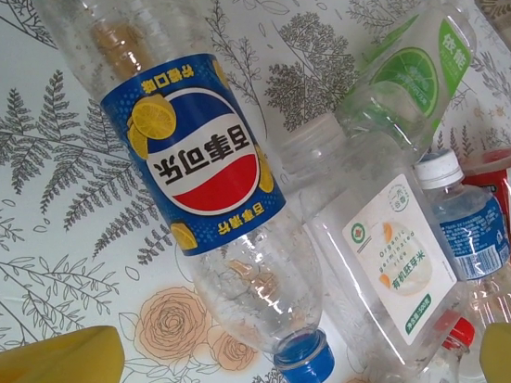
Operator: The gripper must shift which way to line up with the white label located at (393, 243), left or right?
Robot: Right.
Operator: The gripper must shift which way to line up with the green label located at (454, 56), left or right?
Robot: Right.
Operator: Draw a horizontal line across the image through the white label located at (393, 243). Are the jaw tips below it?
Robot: Yes.
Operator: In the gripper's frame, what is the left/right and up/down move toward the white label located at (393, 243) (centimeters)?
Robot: Right by 5.7cm and down by 4.1cm.
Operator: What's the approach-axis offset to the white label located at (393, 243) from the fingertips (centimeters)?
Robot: About 11.6cm.
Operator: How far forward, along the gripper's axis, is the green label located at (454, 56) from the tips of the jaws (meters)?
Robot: About 0.199m.
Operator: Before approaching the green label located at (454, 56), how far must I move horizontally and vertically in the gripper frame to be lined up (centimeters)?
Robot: Right by 10.8cm and up by 5.9cm.
